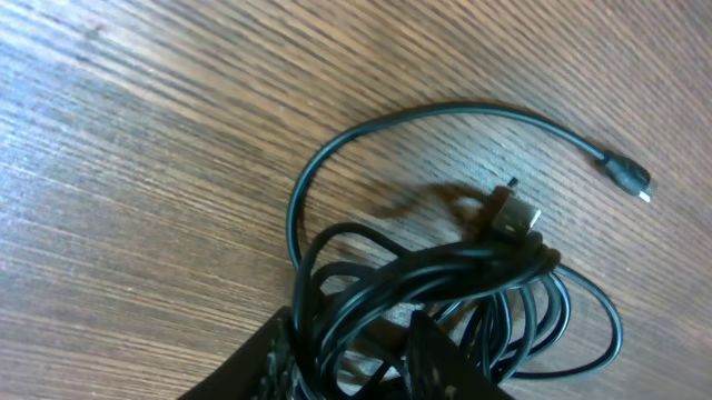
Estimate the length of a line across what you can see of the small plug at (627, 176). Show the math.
Actual span: about 1.1 cm
Edges: (619, 187), (637, 163)
Span in pixels = sqrt((637 - 619)^2 + (187 - 163)^2) = 30 px
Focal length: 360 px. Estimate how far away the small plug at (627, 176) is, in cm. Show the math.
Distance from the camera = focal length * actual span / span in pixels = 360 * 1.1 / 30 = 13.2 cm
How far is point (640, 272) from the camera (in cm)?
16.6
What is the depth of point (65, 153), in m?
0.096
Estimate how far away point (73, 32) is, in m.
0.085
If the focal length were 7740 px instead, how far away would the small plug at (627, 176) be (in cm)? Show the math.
Distance from the camera = focal length * actual span / span in pixels = 7740 * 1.1 / 30 = 283.8 cm
